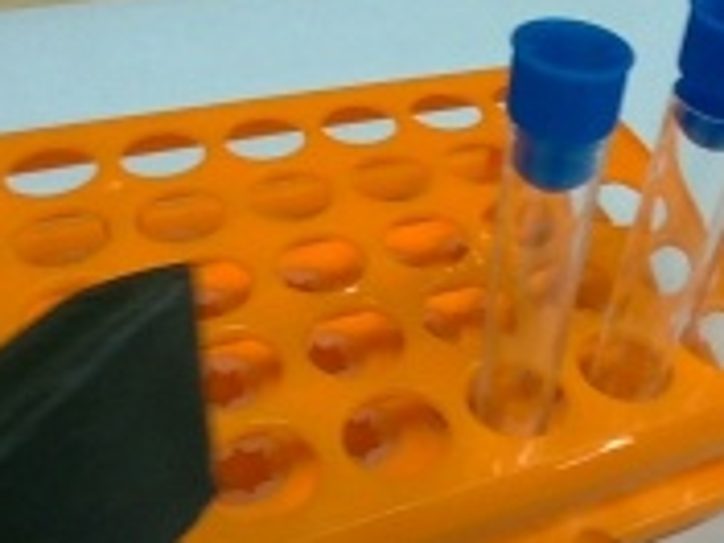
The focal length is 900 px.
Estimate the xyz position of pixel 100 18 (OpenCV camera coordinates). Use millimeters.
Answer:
(-92, -92, 349)

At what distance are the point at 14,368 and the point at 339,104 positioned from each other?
0.161 metres

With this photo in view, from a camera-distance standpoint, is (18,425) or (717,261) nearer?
(18,425)

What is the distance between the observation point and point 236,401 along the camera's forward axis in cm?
16.6

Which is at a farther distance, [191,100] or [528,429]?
[191,100]

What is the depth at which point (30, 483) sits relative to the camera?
0.066m

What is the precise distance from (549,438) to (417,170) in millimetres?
79

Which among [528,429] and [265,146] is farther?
[265,146]

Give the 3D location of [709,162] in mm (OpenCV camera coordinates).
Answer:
(52, -16, 127)

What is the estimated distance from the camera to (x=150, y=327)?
0.079 meters

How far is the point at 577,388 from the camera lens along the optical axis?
0.517 feet

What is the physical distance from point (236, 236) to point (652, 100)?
193 millimetres

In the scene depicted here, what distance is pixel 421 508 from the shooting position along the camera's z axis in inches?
5.64

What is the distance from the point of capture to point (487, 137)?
0.217 meters

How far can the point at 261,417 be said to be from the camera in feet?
0.511

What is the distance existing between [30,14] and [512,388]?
27.1cm

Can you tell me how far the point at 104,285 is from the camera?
0.278ft
